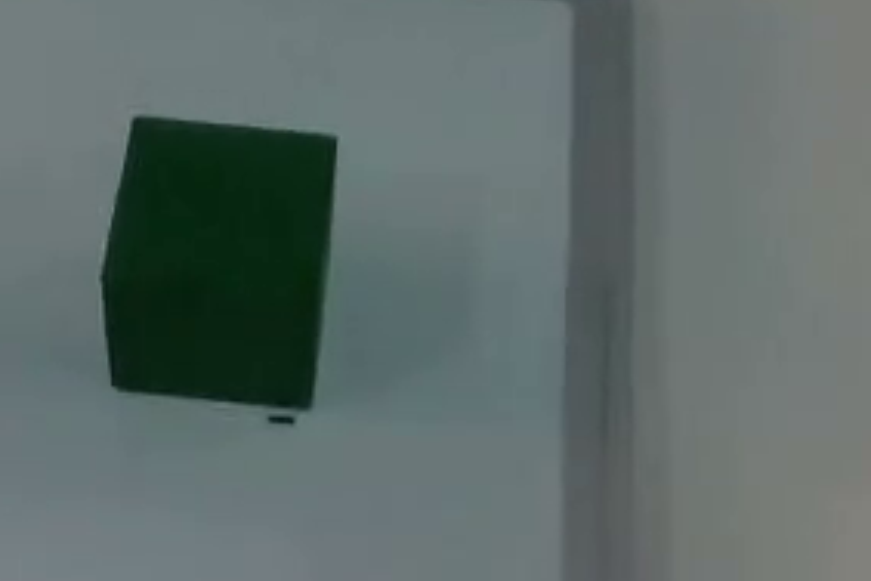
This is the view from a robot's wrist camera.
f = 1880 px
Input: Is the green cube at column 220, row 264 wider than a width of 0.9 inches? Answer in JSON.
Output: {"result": true}
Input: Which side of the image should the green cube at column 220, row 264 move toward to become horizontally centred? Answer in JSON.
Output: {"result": "right"}
